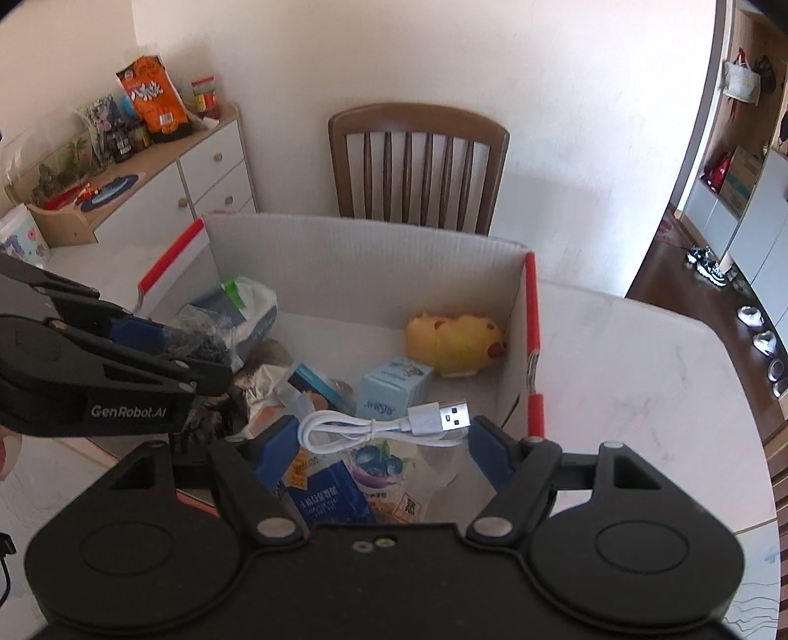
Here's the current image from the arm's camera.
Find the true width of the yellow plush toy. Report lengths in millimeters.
43 mm.

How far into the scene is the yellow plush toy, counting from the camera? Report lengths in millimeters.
262 mm.

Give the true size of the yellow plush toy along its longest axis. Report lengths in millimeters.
74 mm.

